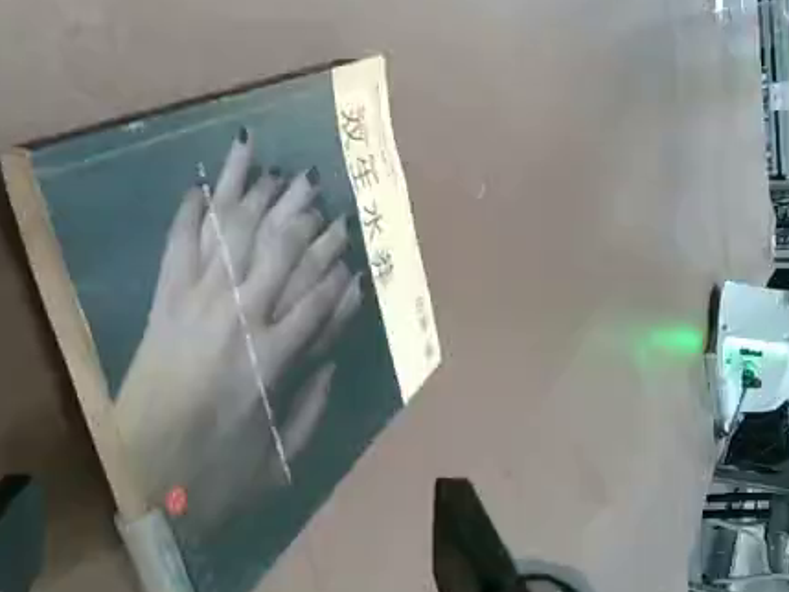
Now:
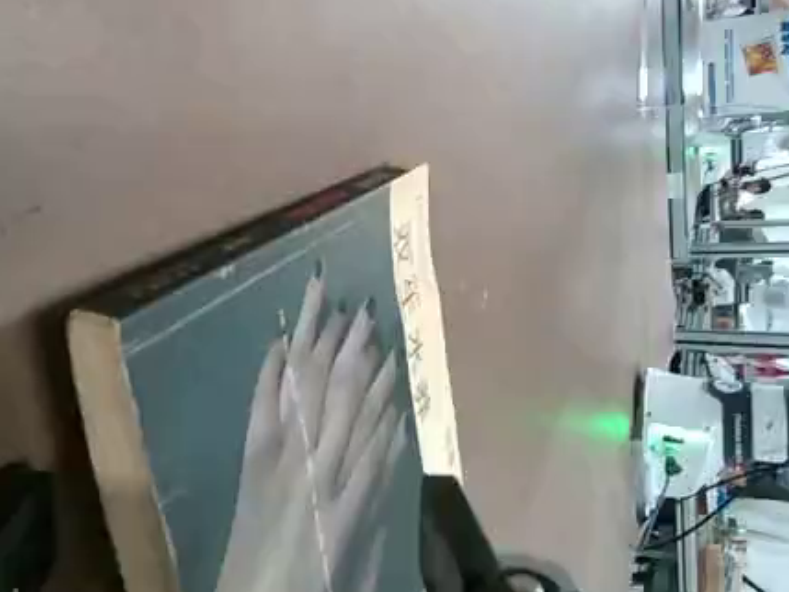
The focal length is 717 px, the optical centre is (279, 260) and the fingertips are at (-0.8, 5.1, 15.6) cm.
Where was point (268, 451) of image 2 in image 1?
[187, 273]
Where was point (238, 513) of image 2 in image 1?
[153, 314]
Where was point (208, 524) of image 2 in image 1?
[123, 315]
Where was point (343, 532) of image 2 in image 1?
[280, 356]
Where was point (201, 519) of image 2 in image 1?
[115, 310]
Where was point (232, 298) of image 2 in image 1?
[143, 148]
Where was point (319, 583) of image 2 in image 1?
[251, 390]
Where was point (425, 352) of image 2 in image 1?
[386, 224]
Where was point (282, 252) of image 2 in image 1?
[200, 117]
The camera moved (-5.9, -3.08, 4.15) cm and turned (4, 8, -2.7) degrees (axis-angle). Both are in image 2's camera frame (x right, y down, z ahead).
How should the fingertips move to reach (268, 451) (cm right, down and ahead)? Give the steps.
Same point in image 1: (187, 273)
Lens distortion: small
With the camera's turn undone = (187, 273) rotated by (-4, -8, 2.7) degrees = (80, 317)
Parallax in x = 80 − 268 = -188 px
Pixels from centre = 80 − 279 = -199 px
Depth = (focal length × move right − pixels from centre × move ahead) ÷ parallax = (717 × (-5.9) − (-199) × 4.15) ÷ (-188) = (-4230.3 − (-825.85)) ÷ (-188) = -3404.45 ÷ (-188) = 18.1 cm
Right of the camera = (x − centre x) × depth ÷ focal length = (268 − 279) × 18.1 ÷ 717 = -0.3 cm
Down from the camera = (y − centre y) × depth ÷ focal length = (451 − 260) × 18.1 ÷ 717 = 4.8 cm
From the fingertips = (right, down, depth) − fingertips = (-0.3, 4.8, 18.1) − (-0.8, 5.1, 15.6) = (0.5, -0.3, 2.5) cm
Between the fingers? no
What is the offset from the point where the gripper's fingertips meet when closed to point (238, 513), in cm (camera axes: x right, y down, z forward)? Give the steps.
Same point in image 1: (153, 314)
Lens distortion: small
With the camera's turn undone = (153, 314) rotated by (-4, -8, 2.7) degrees = (41, 359)
Parallax in x = 41 − 238 = -197 px
Pixels from centre = 41 − 279 = -238 px
Depth = (focal length × move right − pixels from centre × move ahead) ÷ parallax = (717 × (-5.9) − (-238) × 4.15) ÷ (-197) = (-4230.3 − (-987.7)) ÷ (-197) = -3242.6 ÷ (-197) = 16.5 cm
Right of the camera = (x − centre x) × depth ÷ focal length = (238 − 279) × 16.5 ÷ 717 = -0.9 cm
Down from the camera = (y − centre y) × depth ÷ focal length = (513 − 260) × 16.5 ÷ 717 = 5.8 cm
From the fingertips = (right, down, depth) − fingertips = (-0.9, 5.8, 16.5) − (-0.8, 5.1, 15.6) = (-0.1, 0.7, 0.9) cm
Between the fingers? maybe
